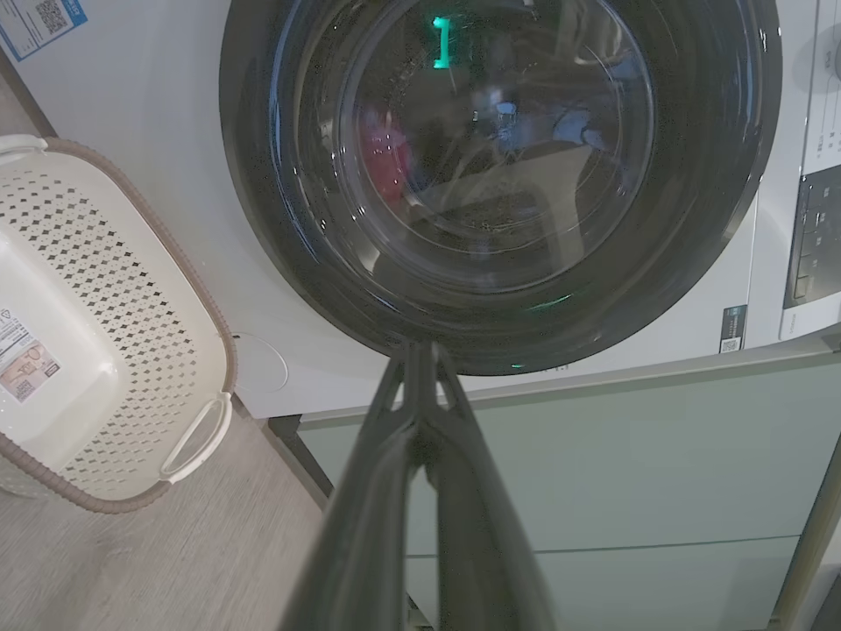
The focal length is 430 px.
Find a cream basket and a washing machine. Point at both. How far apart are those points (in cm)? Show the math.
Cream basket: pixel (53, 353), depth ~ 44.2 cm
Washing machine: pixel (552, 185), depth ~ 43.2 cm
Gap in the image plane ~ 54.9 cm
Depth gap = 44.2 - 43.2 = 1.0 cm
Straight-line distance = sqrt(gap in the image plane**2 + depth gap**2) = sqrt(54.9**2 + 1.0**2) = 54.9 cm
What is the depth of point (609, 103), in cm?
38.1
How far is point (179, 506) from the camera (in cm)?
55.9
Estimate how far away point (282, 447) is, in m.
0.79
